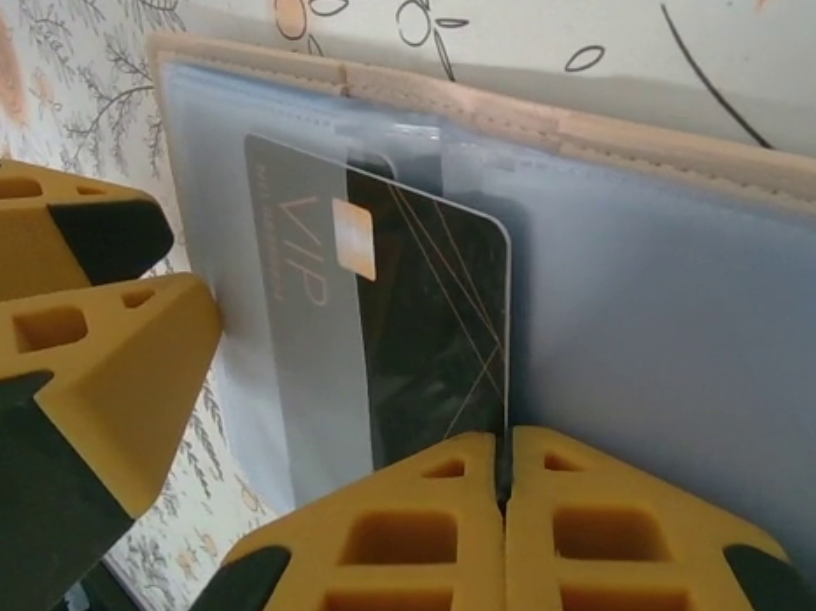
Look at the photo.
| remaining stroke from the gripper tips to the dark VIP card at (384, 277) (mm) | 21 |
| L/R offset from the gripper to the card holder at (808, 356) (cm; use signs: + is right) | 2.9 |
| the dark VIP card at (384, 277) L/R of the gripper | left |
